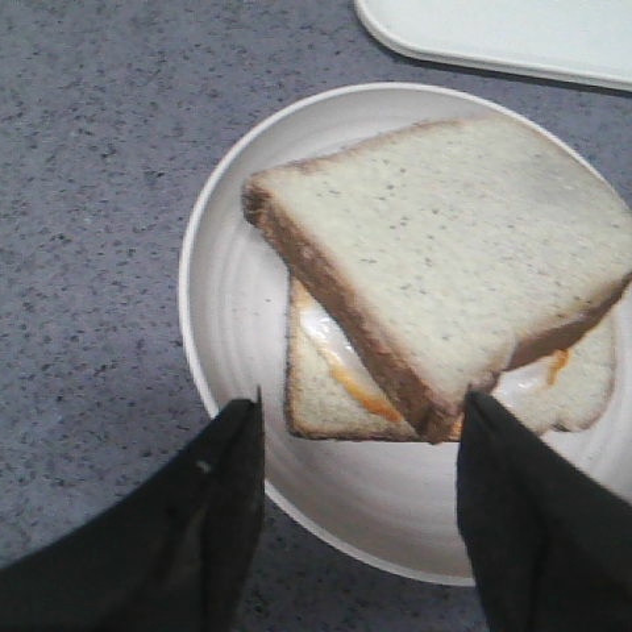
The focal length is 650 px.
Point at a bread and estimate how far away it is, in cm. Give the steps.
Pixel: (458, 244)
Edge pixels: (377, 137), (547, 353)
Size in the image = sqrt((547 - 377)**2 + (353 - 137)**2) = 275 px
True size ~ 10.7 cm
Distance from the camera = focal length * true size / size in the image = 650 * 10.7 / 275 = 25.3 cm
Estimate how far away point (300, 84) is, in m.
0.305
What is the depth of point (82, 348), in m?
0.235
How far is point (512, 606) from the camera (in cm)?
8.7
